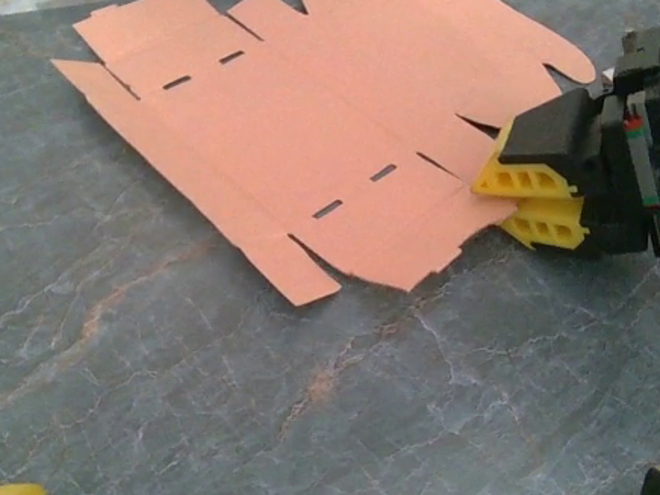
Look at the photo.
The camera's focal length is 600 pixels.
- What distance separates the spot at (x=94, y=445) from the camera (cm)? Leave out the unit.
= 24.7
- What distance separates the spot at (x=594, y=368) from the camera (cm)? Leave out the unit.
= 28.3
- What distance separates the spot at (x=656, y=193) from the camera (cm)? Leave out the unit.
= 24.8
- What distance separates the spot at (x=43, y=258) from the camera (cm)? Leave out the unit.
= 30.5
